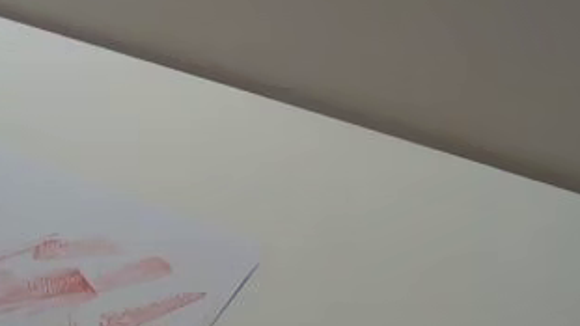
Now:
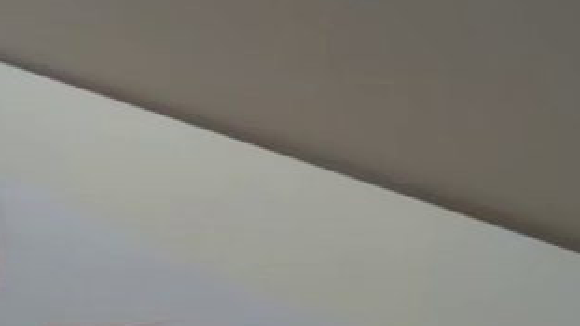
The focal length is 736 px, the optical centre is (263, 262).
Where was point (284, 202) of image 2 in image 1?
[123, 96]
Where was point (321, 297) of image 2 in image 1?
[152, 182]
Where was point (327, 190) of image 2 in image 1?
[167, 86]
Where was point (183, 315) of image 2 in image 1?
[8, 202]
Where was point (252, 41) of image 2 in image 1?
out of view
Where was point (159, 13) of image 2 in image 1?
out of view
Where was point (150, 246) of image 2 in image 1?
out of view
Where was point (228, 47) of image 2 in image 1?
out of view
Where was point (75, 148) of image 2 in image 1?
out of view
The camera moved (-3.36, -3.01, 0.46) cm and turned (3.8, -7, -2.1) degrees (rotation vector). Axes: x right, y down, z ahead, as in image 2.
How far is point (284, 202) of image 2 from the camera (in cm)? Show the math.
Match in image 1: (123, 96)
Lens distortion: small
Without the rotation = (123, 96) rotated by (-3.8, 7, 2.1) degrees = (221, 145)
Shift in x = 221 - 284 = -63 px
Pixels from centre = 221 - 263 = -42 px
Depth = (focal length * move right - pixels from centre * move ahead) / shift = (736 * (-3.36) - (-42) * 0.46) / (-63) = (-2472.96 - (-19.32)) / (-63) = -2453.64 / (-63) = 38.9 cm
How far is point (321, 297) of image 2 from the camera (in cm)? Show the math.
Match in image 1: (152, 182)
Lens distortion: small
Without the rotation = (152, 182) rotated by (-3.8, 7, 2.1) degrees = (245, 229)
Shift in x = 245 - 321 = -76 px
Pixels from centre = 245 - 263 = -18 px
Depth = (focal length * move right - pixels from centre * move ahead) / shift = (736 * (-3.36) - (-18) * 0.46) / (-76) = (-2472.96 - (-8.28)) / (-76) = -2464.68 / (-76) = 32.4 cm
